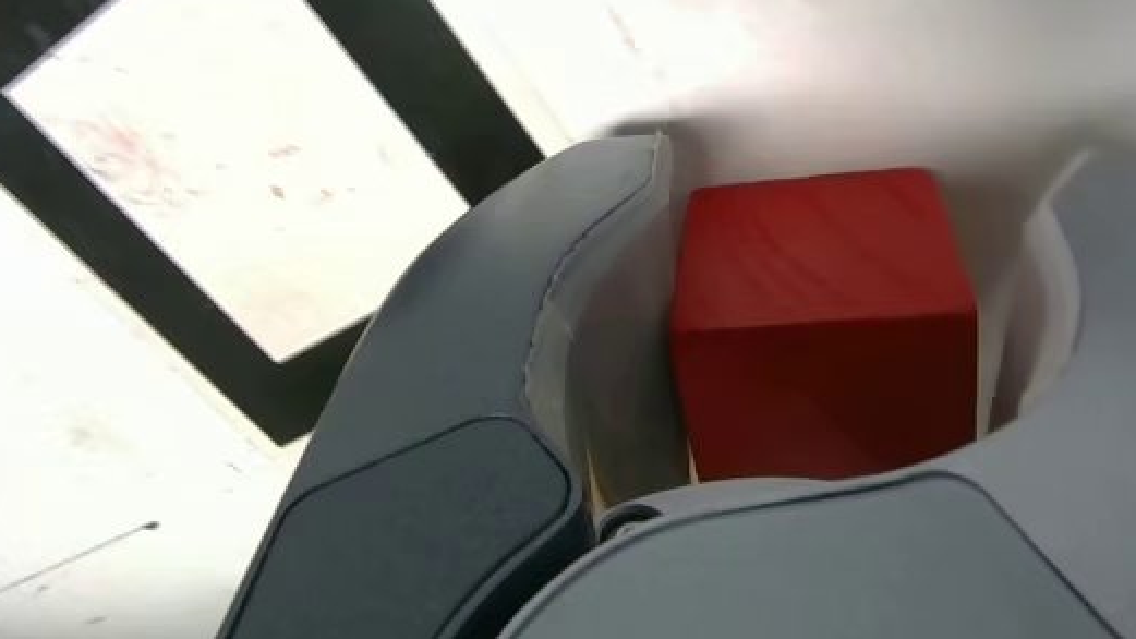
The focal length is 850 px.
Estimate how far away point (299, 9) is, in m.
0.138
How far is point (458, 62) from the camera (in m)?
0.140
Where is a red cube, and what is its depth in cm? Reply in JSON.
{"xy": [823, 321], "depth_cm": 11.0}
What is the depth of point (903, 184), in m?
0.135
